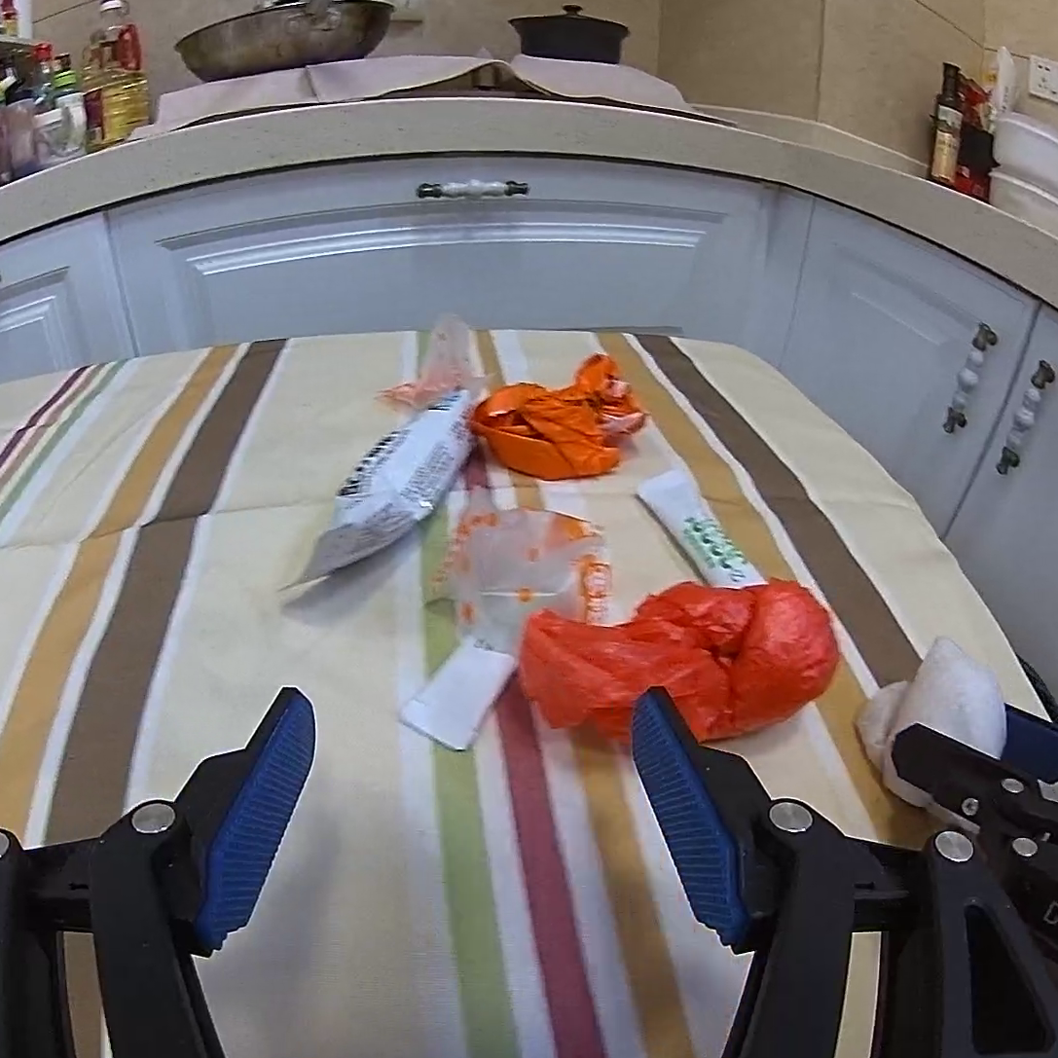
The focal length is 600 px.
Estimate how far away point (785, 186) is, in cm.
59.5
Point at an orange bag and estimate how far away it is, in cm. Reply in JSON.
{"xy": [741, 656], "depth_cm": 15.2}
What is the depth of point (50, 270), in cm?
47.2
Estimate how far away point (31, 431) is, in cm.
32.5
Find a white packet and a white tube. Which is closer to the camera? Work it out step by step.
White packet: at (394, 489), depth ≈ 22.9 cm
White tube: at (670, 493), depth ≈ 25.3 cm
Compare the depths: 22.9 < 25.3
Answer: white packet
